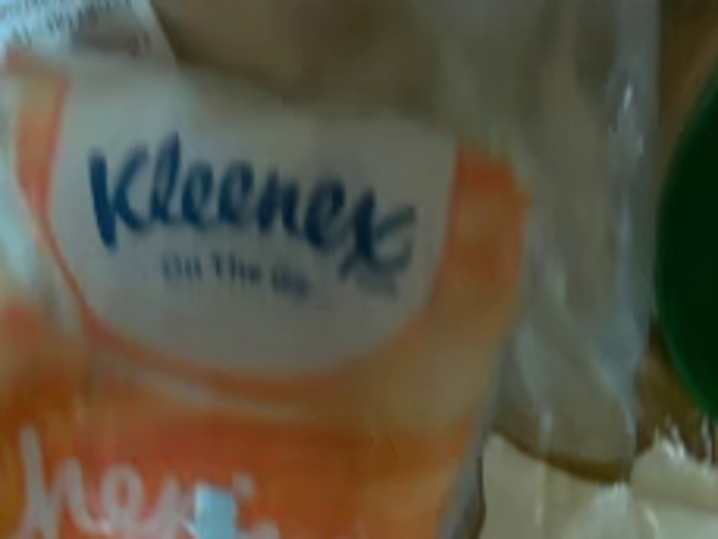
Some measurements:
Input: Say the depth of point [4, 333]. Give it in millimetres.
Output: Around 90 mm.
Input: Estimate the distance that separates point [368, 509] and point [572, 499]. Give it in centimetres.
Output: Around 4.3 cm.
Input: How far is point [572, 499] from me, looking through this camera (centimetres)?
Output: Around 12.5 cm.
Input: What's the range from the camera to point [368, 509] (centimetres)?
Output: Around 9.1 cm.
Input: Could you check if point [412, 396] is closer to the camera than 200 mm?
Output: Yep.
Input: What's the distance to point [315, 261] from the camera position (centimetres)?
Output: Around 8.8 cm.
